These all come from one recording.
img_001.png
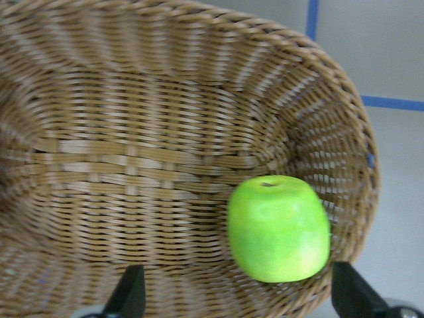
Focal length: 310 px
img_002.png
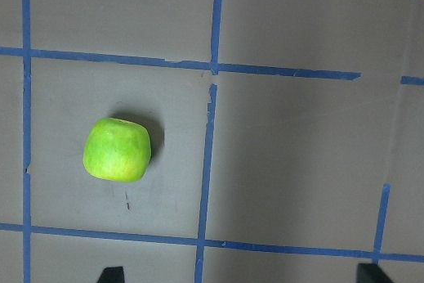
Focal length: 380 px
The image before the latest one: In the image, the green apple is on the right.
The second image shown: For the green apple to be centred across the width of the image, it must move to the right.
